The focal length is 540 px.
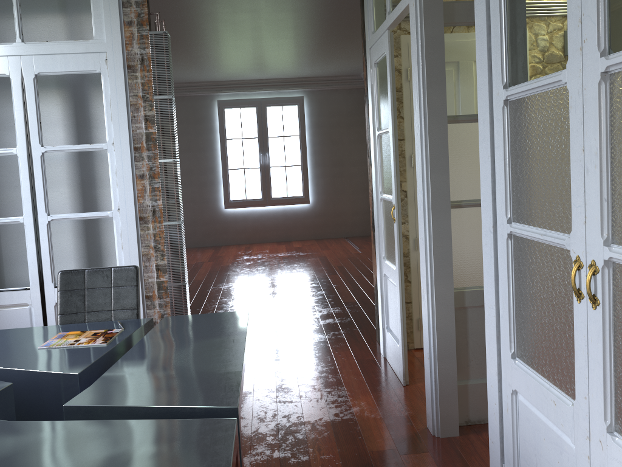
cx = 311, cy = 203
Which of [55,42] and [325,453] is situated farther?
[55,42]

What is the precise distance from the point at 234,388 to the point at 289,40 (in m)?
5.70

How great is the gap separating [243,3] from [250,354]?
329cm

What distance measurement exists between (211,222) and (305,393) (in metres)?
6.96

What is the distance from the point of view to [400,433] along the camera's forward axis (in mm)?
2778

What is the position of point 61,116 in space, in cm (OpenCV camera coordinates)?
(-172, -60, 370)

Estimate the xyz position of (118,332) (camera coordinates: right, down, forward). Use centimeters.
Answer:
(-92, 61, 256)

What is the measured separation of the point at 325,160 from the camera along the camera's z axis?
33.2 ft

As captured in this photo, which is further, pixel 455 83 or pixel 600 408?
pixel 455 83

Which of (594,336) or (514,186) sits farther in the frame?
(514,186)

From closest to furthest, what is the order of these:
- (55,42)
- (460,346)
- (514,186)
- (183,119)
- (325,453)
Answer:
(514,186) → (325,453) → (460,346) → (55,42) → (183,119)

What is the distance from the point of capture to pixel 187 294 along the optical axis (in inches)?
138

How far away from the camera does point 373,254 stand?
413 centimetres

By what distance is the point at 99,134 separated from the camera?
374 centimetres

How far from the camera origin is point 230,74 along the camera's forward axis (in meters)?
9.08

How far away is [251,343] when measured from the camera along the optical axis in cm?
433

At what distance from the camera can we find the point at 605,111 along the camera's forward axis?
1.23 m

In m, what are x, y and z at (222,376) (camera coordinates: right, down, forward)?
(-0.32, 0.63, 1.96)

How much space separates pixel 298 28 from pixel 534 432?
545 centimetres

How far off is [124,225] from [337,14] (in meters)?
3.54

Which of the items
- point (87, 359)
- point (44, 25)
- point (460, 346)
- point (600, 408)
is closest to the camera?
point (600, 408)

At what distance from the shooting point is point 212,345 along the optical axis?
2314 millimetres

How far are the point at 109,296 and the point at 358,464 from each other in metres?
1.54
